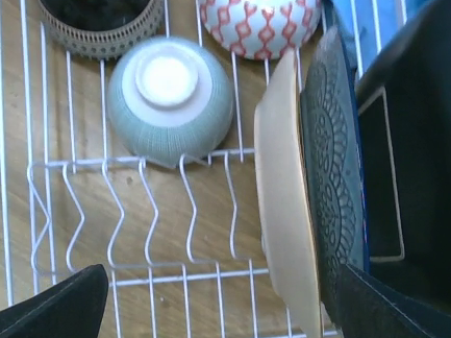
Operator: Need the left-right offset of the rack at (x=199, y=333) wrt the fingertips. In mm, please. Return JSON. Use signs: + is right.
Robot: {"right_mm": -27}
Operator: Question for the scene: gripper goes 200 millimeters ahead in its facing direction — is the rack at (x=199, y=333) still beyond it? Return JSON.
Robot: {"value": false}
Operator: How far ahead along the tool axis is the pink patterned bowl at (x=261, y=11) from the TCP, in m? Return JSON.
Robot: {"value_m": 0.266}
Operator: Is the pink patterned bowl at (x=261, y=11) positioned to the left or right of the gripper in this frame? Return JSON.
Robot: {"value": "right"}
